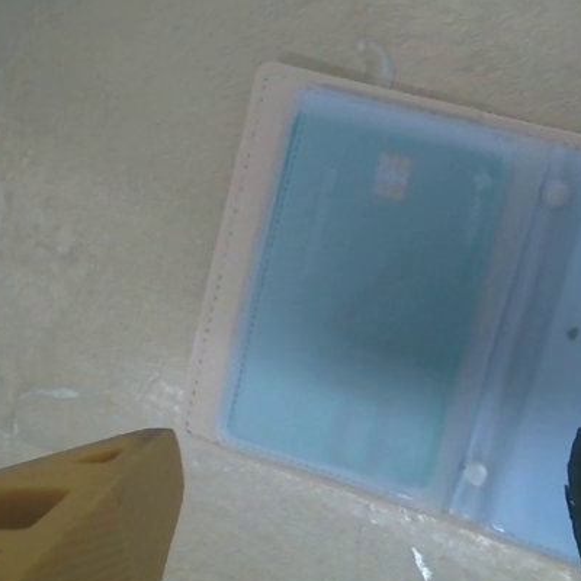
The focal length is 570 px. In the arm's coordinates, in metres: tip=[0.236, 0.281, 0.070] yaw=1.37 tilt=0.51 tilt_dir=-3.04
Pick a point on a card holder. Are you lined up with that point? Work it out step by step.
Card holder: at (228, 310)
Spot straight below the gripper: (413, 385)
Offset right in the image ~ -0.051 m
Offset up in the image ~ 0.018 m
Image right, in the arm's axes = (cos(yaw), sin(yaw)) = (cos(1.37), sin(1.37)) = (0.199, 0.980)
Image up, in the arm's axes = (-sin(yaw), cos(yaw)) = (-0.980, 0.199)
Move = offset right * image right + offset up * image up = -0.051 * (0.199, 0.980) + 0.018 * (-0.980, 0.199) = (-0.028, -0.046) m
New position = tip + move = (0.236, 0.281) + (-0.028, -0.046) = (0.208, 0.235) m
Length of the move = sqrt((-0.028)**2 + (-0.046)**2) = 0.054 m
Lined up (within 0.02 m)? 0.054 >= 0.02, so no
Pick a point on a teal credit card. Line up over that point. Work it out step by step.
Teal credit card: at (350, 297)
Spot straight below the gripper: (413, 385)
Offset right in the image ~ -0.016 m
Offset up in the image ~ 0.022 m
Image right, in the arm's axes = (cos(yaw), sin(yaw)) = (cos(1.37), sin(1.37)) = (0.199, 0.980)
Image up, in the arm's axes = (-sin(yaw), cos(yaw)) = (-0.980, 0.199)
Move = offset right * image right + offset up * image up = -0.016 * (0.199, 0.980) + 0.022 * (-0.980, 0.199) = (-0.025, -0.011) m
New position = tip + move = (0.236, 0.281) + (-0.025, -0.011) = (0.211, 0.270) m
Length of the move = sqrt((-0.025)**2 + (-0.011)**2) = 0.027 m
Already lined up (within 0.02 m)? 0.027 >= 0.02, so no
